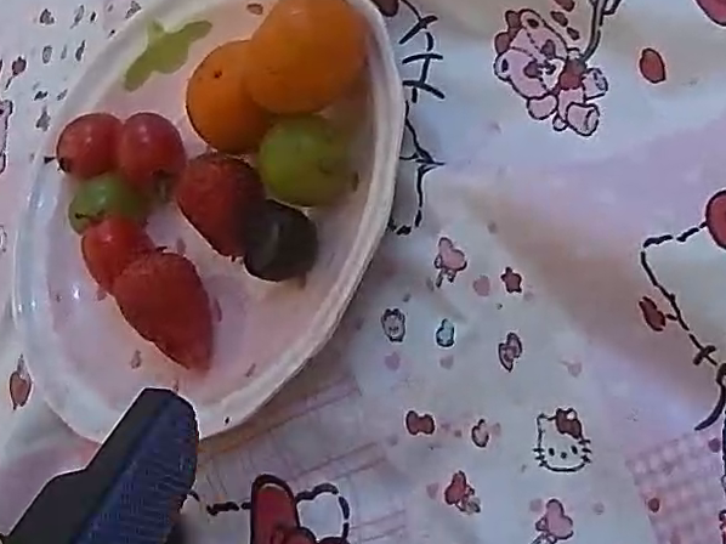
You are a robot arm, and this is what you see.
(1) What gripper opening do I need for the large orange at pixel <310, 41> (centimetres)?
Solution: around 4.5 cm
